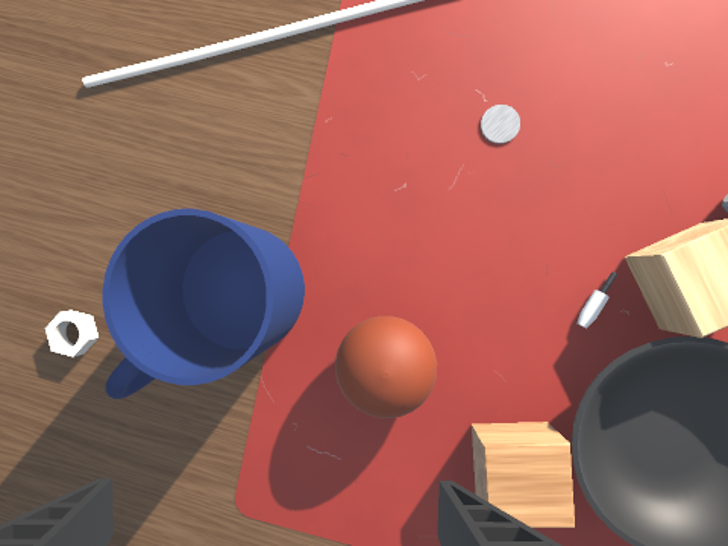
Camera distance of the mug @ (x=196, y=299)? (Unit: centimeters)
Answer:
35.3 centimetres
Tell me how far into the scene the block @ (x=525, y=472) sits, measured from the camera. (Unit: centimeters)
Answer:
30.7 centimetres
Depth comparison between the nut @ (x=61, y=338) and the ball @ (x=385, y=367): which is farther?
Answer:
The nut
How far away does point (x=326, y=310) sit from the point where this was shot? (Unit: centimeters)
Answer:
35.5 centimetres
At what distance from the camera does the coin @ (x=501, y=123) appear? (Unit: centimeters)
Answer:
34.9 centimetres
